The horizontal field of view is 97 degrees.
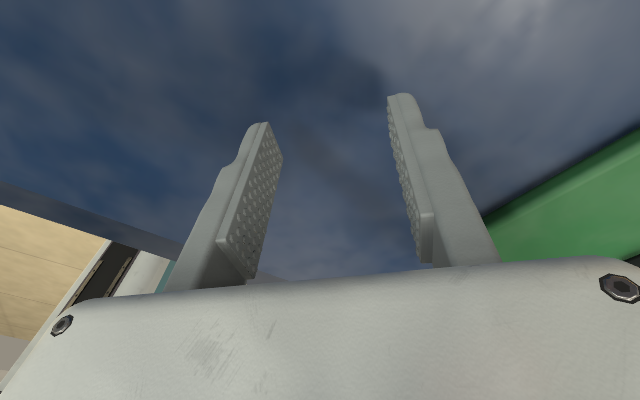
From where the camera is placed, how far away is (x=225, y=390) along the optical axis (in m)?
0.041

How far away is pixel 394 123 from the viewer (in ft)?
0.345

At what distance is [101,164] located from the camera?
7.33 inches

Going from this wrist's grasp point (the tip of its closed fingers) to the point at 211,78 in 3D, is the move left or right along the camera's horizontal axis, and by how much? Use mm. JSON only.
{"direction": "left", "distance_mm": 60}

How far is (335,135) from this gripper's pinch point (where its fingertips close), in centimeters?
2.2

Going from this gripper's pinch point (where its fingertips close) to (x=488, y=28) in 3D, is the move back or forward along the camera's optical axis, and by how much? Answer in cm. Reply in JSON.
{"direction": "back", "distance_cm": 1.8}

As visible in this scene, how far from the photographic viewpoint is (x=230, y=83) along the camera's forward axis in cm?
14.5

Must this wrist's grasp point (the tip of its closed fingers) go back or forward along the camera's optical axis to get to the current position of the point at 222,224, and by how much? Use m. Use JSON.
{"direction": "back", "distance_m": 0.053}

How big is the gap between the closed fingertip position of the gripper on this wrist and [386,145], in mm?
42

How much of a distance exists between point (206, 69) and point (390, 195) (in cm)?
13.1

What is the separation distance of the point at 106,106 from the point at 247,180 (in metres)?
0.116

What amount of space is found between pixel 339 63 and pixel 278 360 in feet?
0.426

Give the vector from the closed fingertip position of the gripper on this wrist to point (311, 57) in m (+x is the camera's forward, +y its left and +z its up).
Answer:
(-0.006, 0.009, 0.028)

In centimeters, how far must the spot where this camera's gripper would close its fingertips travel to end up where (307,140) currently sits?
2.9

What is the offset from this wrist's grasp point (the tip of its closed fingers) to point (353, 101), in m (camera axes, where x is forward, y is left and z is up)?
(0.008, -0.012, 0.012)

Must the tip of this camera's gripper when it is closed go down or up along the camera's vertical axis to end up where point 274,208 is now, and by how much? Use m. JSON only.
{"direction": "down", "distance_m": 0.045}

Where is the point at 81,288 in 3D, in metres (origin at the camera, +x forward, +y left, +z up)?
(0.614, 0.512, -0.190)

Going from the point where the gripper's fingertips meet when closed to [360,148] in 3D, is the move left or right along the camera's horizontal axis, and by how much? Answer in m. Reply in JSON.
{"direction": "right", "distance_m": 0.018}

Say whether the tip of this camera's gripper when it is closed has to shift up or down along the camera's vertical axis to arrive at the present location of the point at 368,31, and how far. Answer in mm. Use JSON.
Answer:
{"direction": "up", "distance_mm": 35}

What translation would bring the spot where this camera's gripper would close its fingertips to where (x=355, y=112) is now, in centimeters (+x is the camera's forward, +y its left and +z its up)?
(1.2, -1.4, 0.8)
